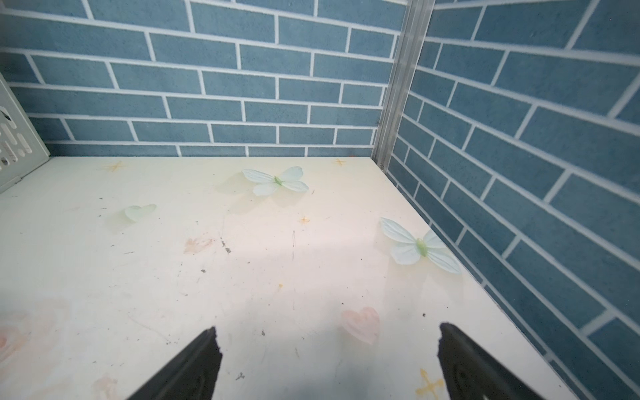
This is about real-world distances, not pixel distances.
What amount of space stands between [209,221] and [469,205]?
0.37 meters

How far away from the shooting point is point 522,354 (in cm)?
20.2

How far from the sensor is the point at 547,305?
0.830 ft

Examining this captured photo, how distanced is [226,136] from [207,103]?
5.9 centimetres

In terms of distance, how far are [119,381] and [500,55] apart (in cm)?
47.3

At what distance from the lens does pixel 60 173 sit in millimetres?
324

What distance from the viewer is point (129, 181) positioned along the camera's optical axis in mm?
327

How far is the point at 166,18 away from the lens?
32.4 cm

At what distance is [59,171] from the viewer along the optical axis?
1.077 ft

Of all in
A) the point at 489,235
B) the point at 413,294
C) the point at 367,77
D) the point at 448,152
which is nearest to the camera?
the point at 413,294

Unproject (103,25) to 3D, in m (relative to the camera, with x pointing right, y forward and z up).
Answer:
(-0.306, 0.314, 0.236)

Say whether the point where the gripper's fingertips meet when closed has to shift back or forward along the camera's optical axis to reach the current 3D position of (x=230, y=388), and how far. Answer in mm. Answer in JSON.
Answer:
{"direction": "forward", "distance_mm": 63}

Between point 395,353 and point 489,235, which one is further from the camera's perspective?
point 489,235

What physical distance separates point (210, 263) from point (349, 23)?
1.343ft

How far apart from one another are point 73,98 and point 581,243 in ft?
2.25

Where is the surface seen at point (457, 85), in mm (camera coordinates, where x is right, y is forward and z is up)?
(205, 337, 168)

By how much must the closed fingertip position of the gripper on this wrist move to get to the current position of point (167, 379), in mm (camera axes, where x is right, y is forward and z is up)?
(-46, -30, 3)

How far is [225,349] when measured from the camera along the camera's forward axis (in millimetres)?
175

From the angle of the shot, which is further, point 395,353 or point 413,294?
point 413,294

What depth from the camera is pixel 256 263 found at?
0.24 metres

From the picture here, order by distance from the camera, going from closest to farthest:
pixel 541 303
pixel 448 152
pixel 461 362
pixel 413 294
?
pixel 461 362
pixel 413 294
pixel 541 303
pixel 448 152

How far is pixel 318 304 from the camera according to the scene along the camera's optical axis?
8.48 inches

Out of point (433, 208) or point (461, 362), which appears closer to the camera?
point (461, 362)

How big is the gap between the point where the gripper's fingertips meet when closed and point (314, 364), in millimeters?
104

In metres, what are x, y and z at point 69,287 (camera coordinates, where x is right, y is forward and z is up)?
(-0.222, 0.197, -0.067)

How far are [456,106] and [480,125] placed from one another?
5.2cm

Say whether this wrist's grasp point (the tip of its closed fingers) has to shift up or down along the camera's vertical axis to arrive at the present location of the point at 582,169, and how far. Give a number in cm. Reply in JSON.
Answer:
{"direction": "up", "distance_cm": 8.3}
